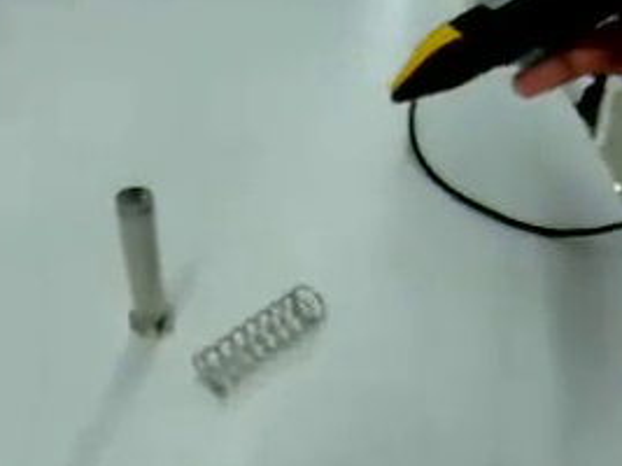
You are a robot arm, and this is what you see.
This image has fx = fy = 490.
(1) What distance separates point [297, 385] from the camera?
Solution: 16.2 cm
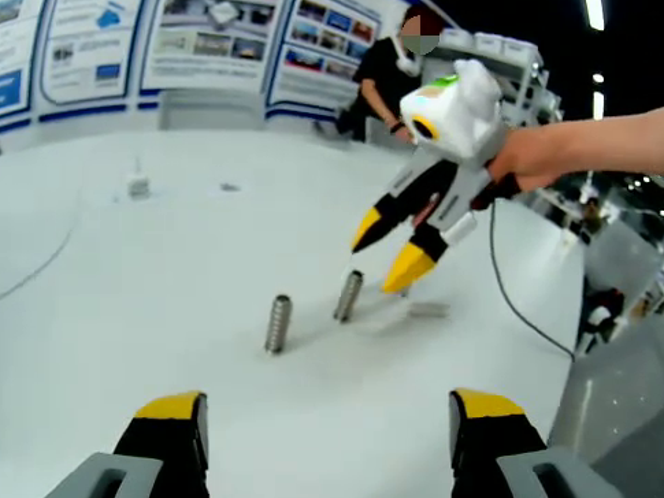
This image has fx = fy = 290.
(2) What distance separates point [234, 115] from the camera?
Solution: 97.7 cm
